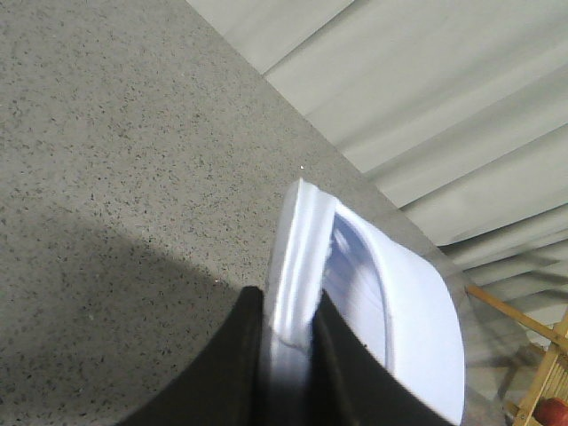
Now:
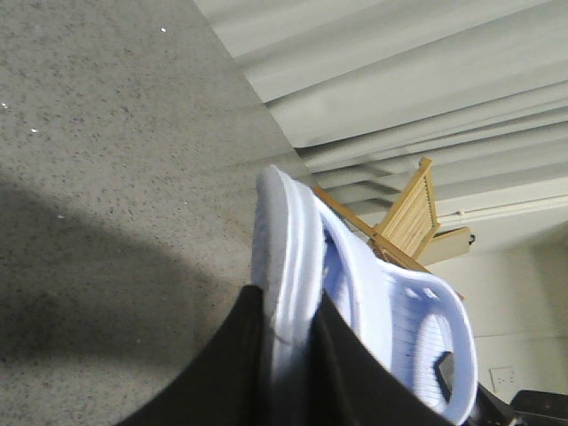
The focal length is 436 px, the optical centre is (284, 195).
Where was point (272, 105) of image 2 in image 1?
[408, 208]
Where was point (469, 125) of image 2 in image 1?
out of view
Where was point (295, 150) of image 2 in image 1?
[439, 249]
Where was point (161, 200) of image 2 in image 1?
hidden
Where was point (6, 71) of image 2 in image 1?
[191, 235]
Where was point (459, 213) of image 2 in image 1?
out of view
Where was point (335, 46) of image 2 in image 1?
[465, 144]
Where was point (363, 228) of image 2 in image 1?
[536, 328]
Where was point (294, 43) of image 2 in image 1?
[420, 150]
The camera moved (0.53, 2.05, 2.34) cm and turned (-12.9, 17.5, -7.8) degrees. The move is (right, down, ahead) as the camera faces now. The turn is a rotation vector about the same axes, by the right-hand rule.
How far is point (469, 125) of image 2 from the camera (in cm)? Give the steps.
In image 1: out of view, so can't triangulate
Depth ≈ 93.5 cm
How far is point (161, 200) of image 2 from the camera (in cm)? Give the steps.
In image 1: hidden, so can't triangulate
Depth ≈ 43.4 cm
